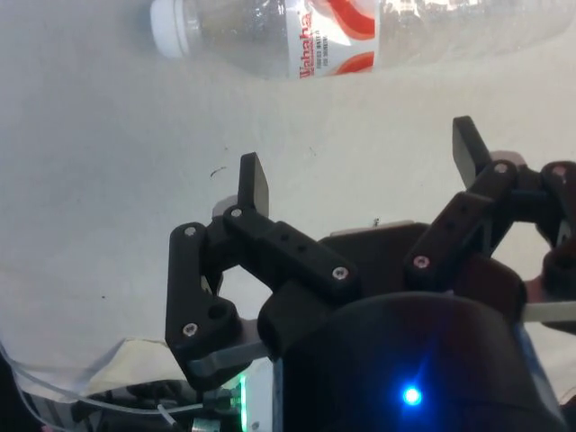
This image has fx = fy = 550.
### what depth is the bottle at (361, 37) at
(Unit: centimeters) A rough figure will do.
29 cm

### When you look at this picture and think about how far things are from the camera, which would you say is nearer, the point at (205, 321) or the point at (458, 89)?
the point at (205, 321)

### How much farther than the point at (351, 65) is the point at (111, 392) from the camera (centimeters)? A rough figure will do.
41 cm

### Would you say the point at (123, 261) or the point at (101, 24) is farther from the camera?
the point at (123, 261)

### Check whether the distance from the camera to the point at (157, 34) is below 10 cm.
no

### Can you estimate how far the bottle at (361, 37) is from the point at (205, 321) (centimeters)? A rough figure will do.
20 cm

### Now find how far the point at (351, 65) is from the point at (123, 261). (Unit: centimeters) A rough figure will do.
31 cm

